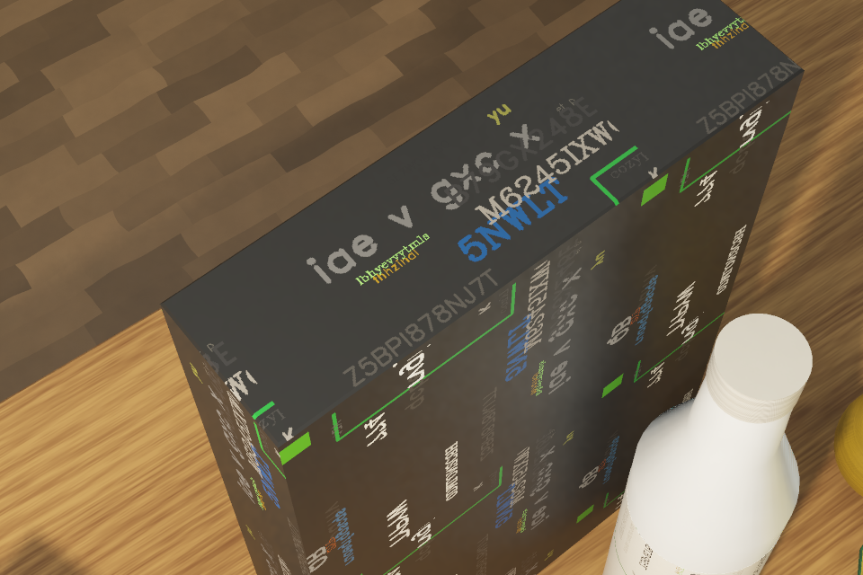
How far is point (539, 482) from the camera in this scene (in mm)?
548

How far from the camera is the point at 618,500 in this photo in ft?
2.149

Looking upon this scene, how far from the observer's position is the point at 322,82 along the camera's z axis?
1552 millimetres

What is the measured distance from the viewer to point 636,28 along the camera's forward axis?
0.432m

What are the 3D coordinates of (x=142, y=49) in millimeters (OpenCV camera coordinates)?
(-313, -258, 1577)

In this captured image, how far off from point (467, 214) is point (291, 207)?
3.559 feet

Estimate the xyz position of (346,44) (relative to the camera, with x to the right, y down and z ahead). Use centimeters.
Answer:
(-9.2, -26.3, 157.7)

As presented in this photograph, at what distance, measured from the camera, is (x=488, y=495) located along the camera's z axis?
517mm

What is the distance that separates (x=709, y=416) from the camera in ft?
1.538

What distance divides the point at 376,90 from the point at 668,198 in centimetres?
114.2

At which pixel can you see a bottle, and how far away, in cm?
[718,462], 48.4 cm

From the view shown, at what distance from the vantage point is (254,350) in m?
0.380

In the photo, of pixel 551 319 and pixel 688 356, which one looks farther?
pixel 688 356

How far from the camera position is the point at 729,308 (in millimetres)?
720

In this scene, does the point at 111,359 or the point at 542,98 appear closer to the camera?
the point at 542,98

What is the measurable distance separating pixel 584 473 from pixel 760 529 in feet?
0.302

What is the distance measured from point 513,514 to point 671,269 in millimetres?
133

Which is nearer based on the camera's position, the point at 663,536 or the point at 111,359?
the point at 663,536
